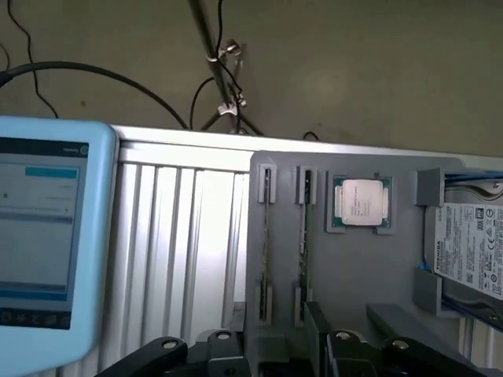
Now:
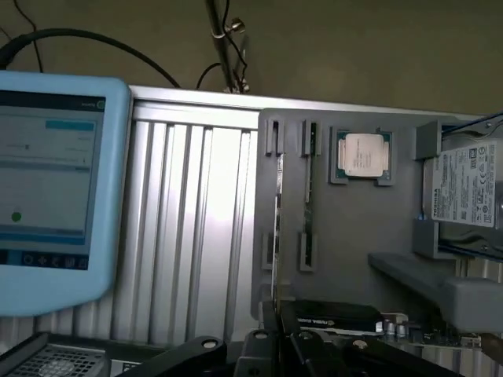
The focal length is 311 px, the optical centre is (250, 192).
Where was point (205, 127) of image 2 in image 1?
[196, 169]
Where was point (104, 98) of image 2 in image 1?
[87, 144]
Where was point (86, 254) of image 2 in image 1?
[69, 310]
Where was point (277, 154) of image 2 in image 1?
[270, 203]
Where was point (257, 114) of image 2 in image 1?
[249, 155]
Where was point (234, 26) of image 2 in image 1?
[229, 48]
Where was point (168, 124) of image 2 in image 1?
[157, 166]
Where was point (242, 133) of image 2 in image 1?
[235, 175]
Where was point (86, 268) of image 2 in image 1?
[68, 326]
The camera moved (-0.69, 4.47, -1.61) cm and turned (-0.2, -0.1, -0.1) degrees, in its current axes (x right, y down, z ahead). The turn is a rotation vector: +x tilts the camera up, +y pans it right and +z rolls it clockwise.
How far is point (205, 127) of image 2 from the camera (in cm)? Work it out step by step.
Same point in image 1: (196, 169)
Lens distortion: small
With the camera's turn undone = (196, 169) rotated by (0.2, 0.1, 0.1) degrees = (197, 168)
Disparity in y = 168 - 127 = 41 px
Pixels from centre = 168 - 192 = -24 px
Depth = (focal length × move down - pixels from centre × move ahead) / disparity = (311 × 4.47 - (-24) × (-1.61)) / 41 = (1390.17 - 38.64) / 41 = 1351.53 / 41 = 33.0 cm
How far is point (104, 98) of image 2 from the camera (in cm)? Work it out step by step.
Same point in image 1: (87, 144)
Lens distortion: small
With the camera's turn undone = (87, 144) rotated by (0.2, 0.1, 0.1) degrees = (88, 143)
Disparity in y = 143 - 98 = 45 px
Pixels from centre = 143 - 192 = -49 px
Depth = (focal length × move down - pixels from centre × move ahead) / disparity = (311 × 4.47 - (-49) × (-1.61)) / 45 = (1390.17 - 78.89) / 45 = 1311.28 / 45 = 29.1 cm
